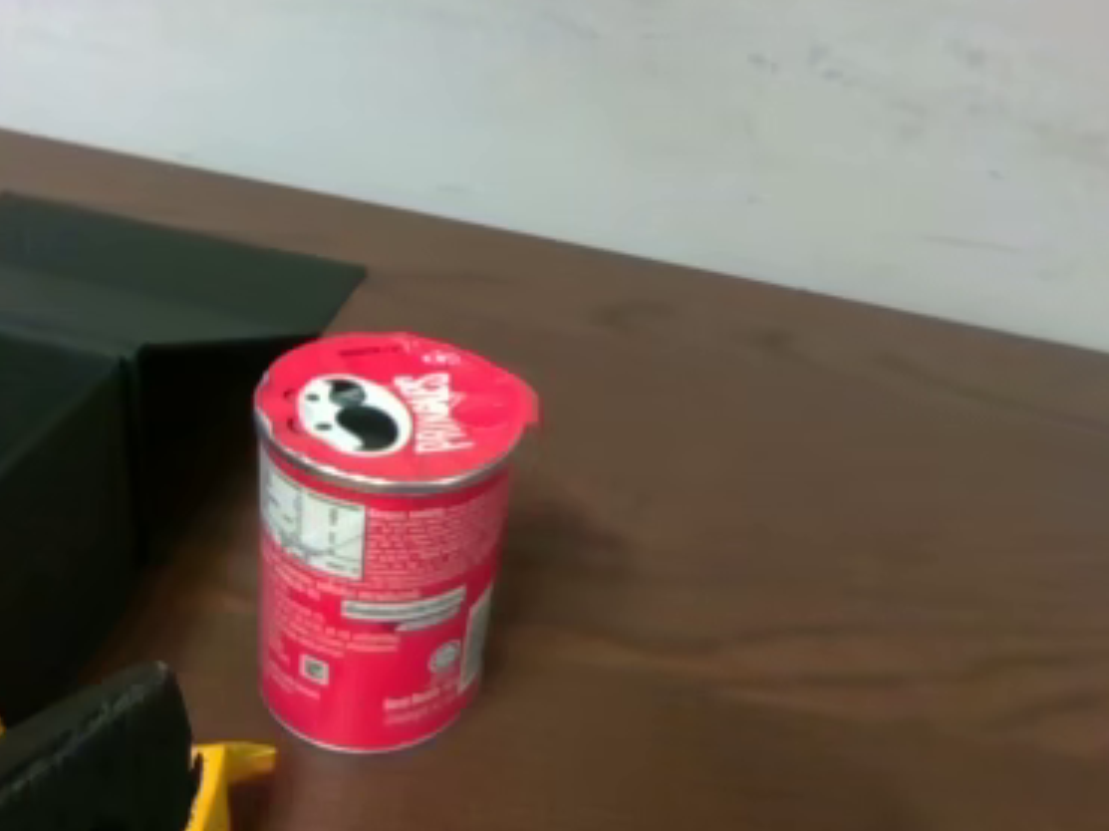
Ignore everything else; how wide is the red can at (396, 416)? No need to be exact.
Answer: 2 inches, roughly.
Please tell me how long the red can at (396, 416) is. No need to be exact.
Answer: It measures roughly 5 inches.
Camera distance of the yellow Apollo cake packet at (237, 760)? No need to be exact.
Answer: 10 inches.
